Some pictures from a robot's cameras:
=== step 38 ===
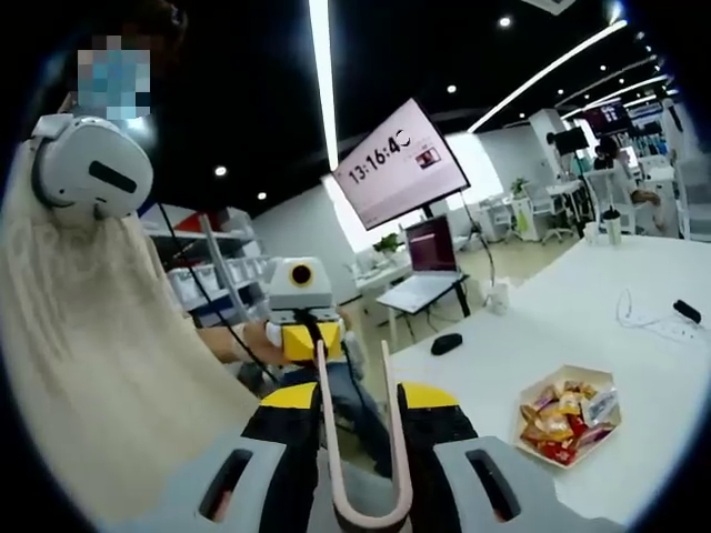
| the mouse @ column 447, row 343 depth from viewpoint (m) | 0.6 |
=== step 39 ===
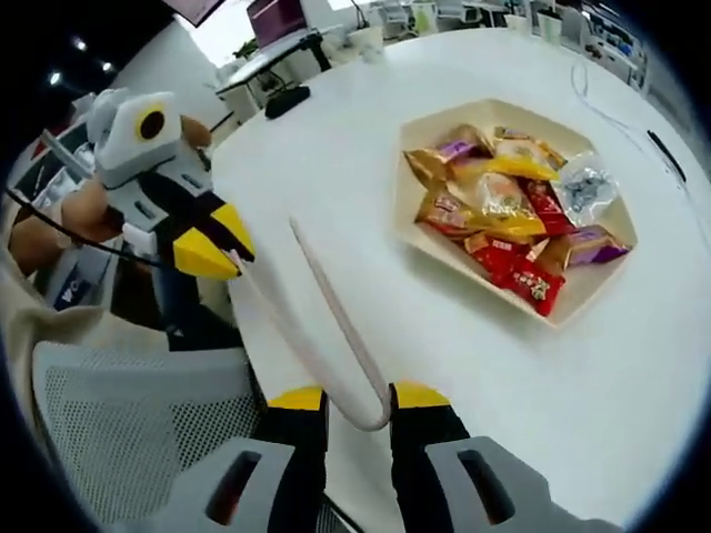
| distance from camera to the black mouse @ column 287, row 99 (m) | 0.3 |
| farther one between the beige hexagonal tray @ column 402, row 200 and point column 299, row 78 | point column 299, row 78 |
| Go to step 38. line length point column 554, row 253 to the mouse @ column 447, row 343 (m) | 3.0 |
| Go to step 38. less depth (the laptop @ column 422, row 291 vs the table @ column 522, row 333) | table |
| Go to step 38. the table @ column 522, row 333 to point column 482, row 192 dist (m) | 5.1 |
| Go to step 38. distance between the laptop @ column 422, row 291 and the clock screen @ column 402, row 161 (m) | 0.5 |
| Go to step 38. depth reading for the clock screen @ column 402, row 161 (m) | 0.8 |
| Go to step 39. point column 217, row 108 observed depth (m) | 2.7 |
